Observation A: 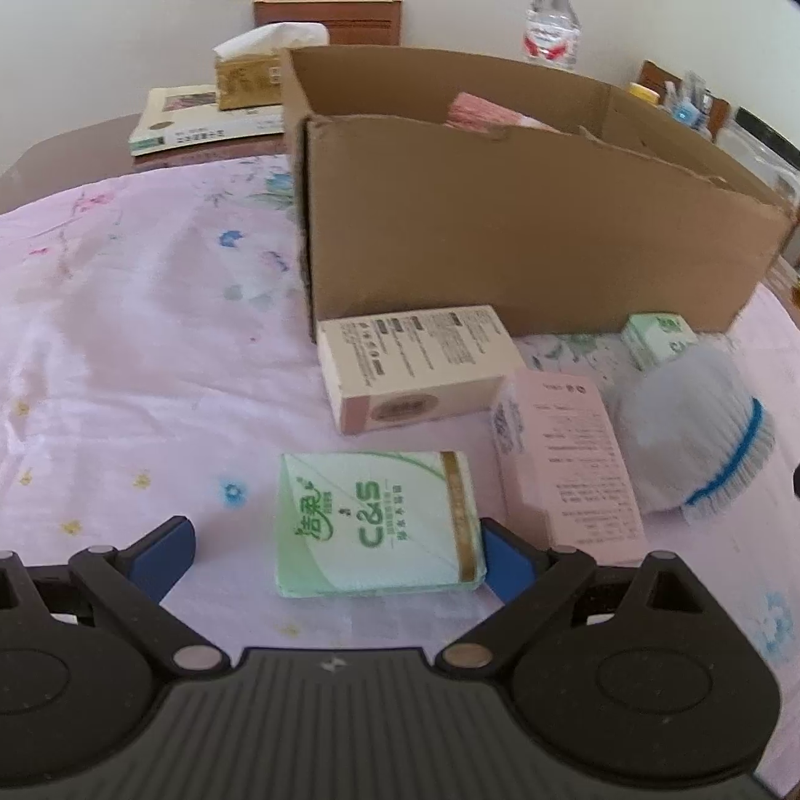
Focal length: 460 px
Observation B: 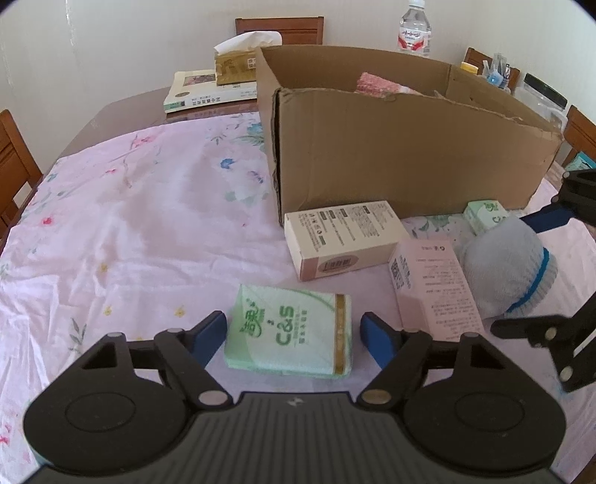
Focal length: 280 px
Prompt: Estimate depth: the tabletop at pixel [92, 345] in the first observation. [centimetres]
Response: about 20.7 centimeters

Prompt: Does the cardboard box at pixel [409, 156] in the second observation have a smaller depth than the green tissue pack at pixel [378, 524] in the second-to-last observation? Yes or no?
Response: no

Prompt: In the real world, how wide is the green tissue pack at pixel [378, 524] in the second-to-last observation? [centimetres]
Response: about 6.2 centimeters

